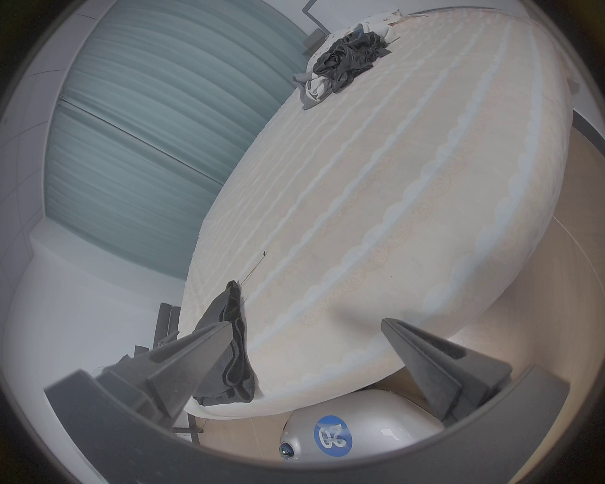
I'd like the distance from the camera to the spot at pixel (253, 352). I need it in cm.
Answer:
20.5
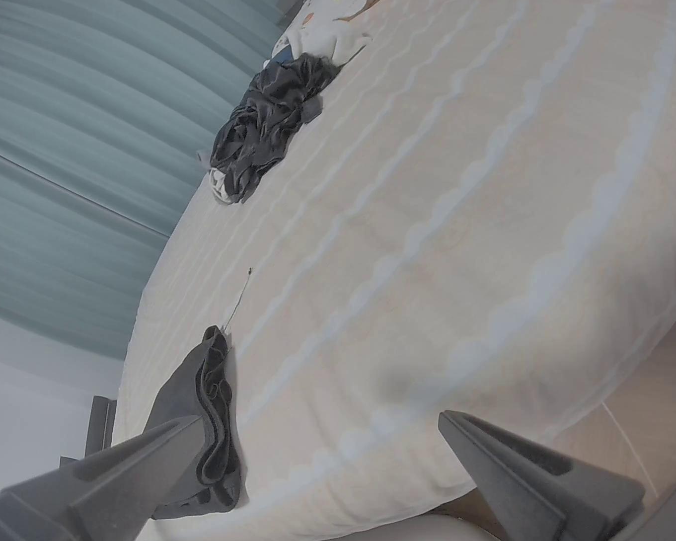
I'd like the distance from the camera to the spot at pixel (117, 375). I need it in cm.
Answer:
192.3
